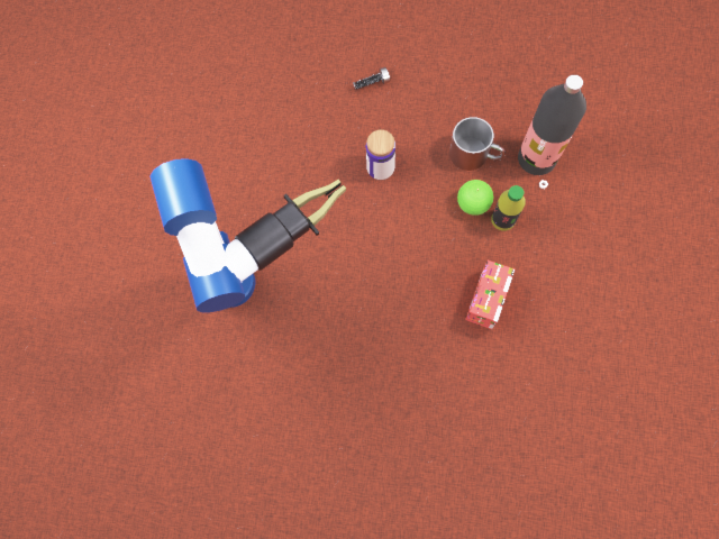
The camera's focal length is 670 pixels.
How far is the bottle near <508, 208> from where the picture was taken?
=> 1.40 m
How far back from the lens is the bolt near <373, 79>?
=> 1.61 m
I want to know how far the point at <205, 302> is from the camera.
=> 1.09 m
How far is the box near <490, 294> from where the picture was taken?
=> 1.39 m
